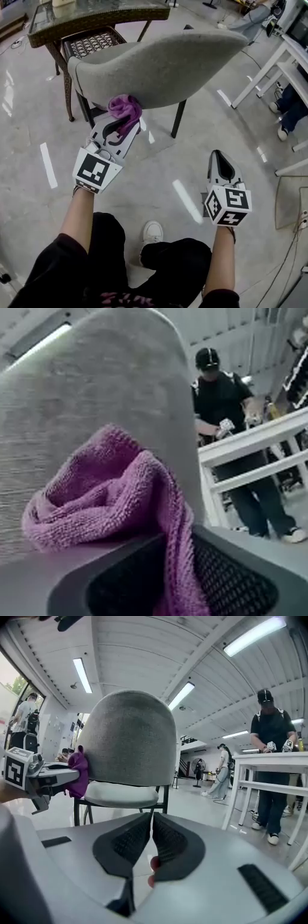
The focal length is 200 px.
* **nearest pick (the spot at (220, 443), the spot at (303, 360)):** The spot at (220, 443)
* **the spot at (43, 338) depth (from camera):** 191 centimeters
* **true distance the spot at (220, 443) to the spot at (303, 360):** 266 centimeters
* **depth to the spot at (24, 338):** 213 centimeters
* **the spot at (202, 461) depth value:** 108 centimeters
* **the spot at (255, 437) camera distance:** 97 centimeters
